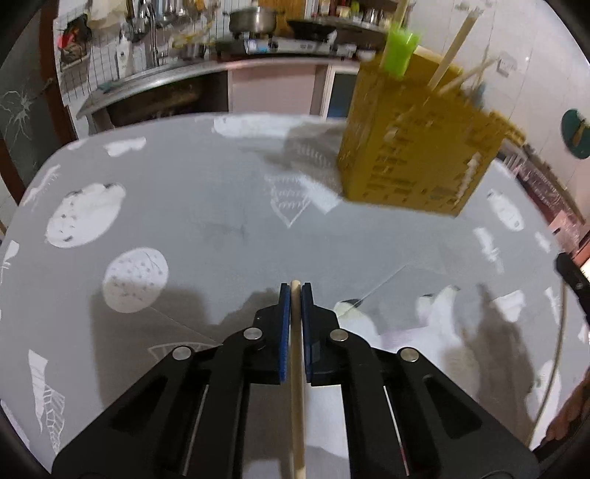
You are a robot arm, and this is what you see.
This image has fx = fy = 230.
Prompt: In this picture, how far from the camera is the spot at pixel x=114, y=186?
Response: About 19 cm.

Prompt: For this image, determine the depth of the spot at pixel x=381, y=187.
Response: It's 20 cm away.

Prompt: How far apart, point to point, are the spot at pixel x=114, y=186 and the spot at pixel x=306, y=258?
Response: About 23 cm.

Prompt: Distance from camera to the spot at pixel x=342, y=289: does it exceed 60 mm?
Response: yes

